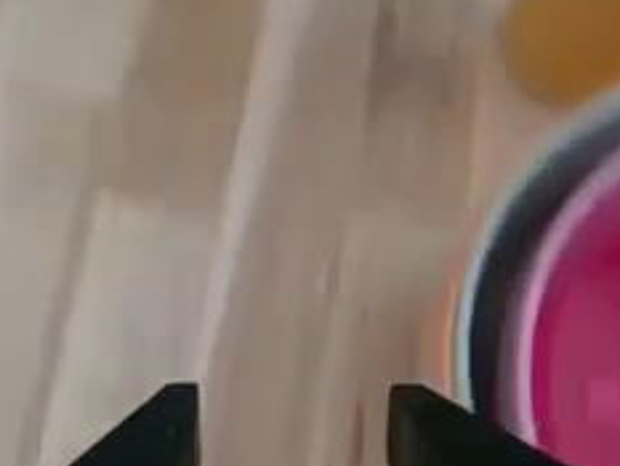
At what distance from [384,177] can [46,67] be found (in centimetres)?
12.9

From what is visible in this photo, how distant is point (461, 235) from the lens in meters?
0.318

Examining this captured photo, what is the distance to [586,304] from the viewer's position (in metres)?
0.284

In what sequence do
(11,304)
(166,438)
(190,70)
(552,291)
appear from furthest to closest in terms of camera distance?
(190,70) → (11,304) → (552,291) → (166,438)

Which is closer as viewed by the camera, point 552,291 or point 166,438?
point 166,438

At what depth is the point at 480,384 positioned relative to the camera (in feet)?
0.709

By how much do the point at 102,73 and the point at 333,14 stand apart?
9.2 cm

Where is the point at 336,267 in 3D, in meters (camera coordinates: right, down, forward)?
(0.008, 0.012, 0.304)

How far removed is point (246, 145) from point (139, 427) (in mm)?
232

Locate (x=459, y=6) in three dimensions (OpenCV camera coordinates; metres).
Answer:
(0.057, -0.088, 0.350)

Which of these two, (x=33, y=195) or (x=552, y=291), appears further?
(x=33, y=195)

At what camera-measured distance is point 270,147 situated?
0.314 meters

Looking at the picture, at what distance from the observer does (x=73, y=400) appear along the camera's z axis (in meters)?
0.270

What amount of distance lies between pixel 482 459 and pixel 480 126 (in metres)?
0.262

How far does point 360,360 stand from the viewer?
0.295 meters

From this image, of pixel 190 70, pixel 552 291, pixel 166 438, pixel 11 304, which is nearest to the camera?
pixel 166 438

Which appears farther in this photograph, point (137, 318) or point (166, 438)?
point (137, 318)

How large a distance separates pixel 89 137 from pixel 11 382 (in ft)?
0.297

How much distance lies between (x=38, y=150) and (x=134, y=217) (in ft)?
0.136

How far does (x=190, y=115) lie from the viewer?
31.2 cm

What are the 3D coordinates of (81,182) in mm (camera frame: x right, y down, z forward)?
(-80, -18, 295)

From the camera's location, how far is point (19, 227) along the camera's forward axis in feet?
0.936

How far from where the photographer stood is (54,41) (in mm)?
311
